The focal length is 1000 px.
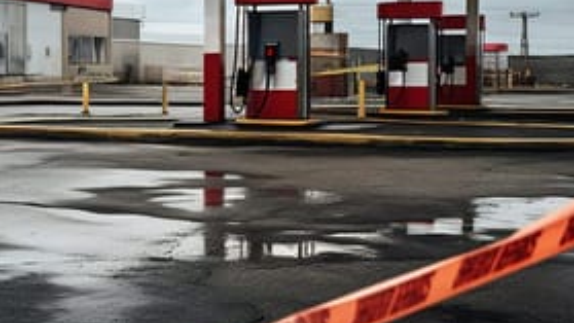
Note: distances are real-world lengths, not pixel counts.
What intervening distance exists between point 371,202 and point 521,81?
2157 inches

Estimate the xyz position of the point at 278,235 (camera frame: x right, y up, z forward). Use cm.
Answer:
(-6, -56, 760)

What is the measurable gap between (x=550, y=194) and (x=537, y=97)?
103ft

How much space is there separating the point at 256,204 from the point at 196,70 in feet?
191

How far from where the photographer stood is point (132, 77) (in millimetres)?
61918

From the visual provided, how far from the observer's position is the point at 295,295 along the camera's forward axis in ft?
18.6

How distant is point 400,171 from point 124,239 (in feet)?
18.2

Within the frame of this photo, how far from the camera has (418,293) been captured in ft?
7.95

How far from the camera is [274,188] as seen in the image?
1052 cm

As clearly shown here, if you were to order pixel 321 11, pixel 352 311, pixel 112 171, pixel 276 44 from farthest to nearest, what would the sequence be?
pixel 321 11, pixel 276 44, pixel 112 171, pixel 352 311

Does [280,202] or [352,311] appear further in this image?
[280,202]

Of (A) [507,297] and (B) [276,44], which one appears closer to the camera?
(A) [507,297]

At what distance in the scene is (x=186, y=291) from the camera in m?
5.71

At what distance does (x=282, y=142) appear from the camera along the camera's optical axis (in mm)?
16388

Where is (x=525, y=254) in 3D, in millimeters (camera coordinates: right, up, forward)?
(572, -221, 2444)

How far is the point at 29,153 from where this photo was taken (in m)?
14.6

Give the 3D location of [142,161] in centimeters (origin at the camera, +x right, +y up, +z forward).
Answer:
(-194, 0, 1340)

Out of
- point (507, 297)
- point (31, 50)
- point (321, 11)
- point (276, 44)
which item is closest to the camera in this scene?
point (507, 297)

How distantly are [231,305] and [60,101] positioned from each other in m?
29.6

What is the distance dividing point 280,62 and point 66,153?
4.82 m

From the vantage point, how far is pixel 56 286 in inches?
227

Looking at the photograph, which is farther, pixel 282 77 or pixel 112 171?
pixel 282 77

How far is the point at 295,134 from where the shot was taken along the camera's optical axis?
1630 centimetres
